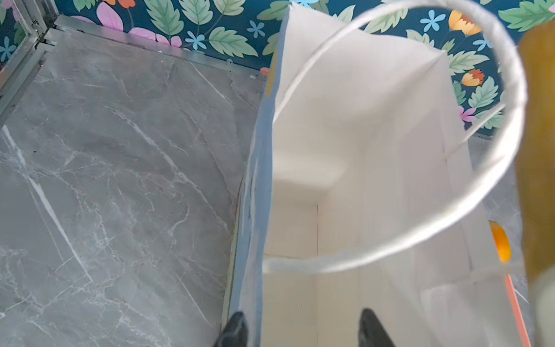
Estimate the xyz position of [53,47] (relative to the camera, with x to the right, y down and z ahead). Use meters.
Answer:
(-0.304, -0.164, 0.439)

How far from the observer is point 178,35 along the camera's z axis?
0.489m

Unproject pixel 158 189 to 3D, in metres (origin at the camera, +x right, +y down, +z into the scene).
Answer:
(-0.142, 0.017, 0.388)

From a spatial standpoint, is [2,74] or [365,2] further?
[2,74]

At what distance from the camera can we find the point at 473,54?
44.5 cm

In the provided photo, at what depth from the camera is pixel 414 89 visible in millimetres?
209

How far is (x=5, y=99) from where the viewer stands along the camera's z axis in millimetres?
410

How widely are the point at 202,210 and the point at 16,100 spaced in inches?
10.32

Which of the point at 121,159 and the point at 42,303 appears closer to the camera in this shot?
the point at 42,303

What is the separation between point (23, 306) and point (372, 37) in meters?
0.380

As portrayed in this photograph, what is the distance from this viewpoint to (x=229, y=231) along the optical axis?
0.385 meters

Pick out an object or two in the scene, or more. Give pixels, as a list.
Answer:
- open paper bag (358,141)

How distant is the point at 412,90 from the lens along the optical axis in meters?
0.211

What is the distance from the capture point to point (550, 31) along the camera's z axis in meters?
0.064

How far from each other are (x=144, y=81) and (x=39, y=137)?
0.137m

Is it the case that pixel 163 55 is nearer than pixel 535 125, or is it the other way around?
pixel 535 125

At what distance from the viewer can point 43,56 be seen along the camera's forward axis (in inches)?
17.54

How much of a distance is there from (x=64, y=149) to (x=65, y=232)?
0.096 metres
